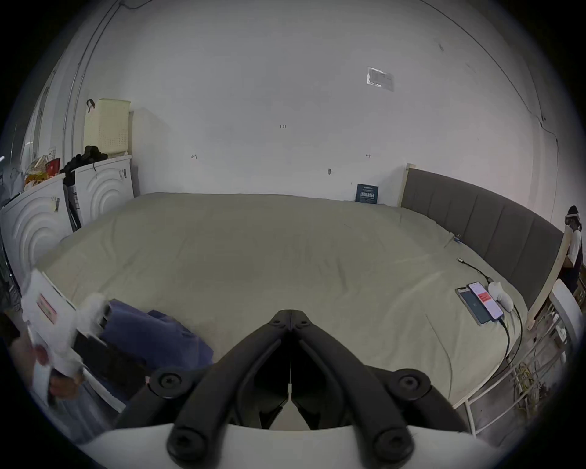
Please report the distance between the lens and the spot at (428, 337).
22.6 centimeters
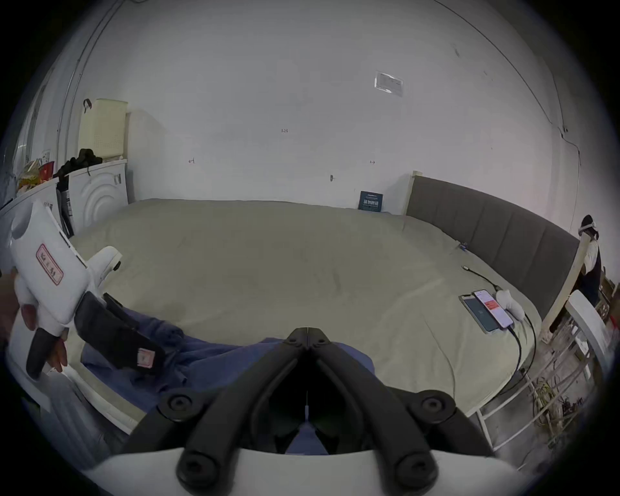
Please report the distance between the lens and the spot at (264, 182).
113.1 centimeters
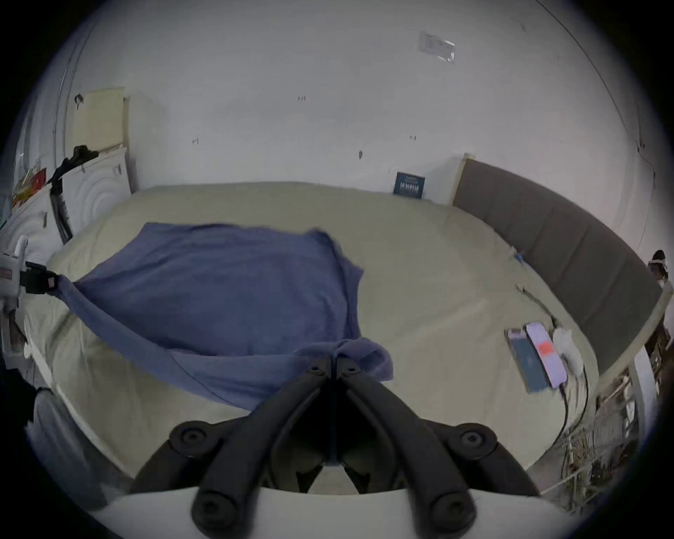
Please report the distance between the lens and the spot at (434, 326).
28.7 centimeters
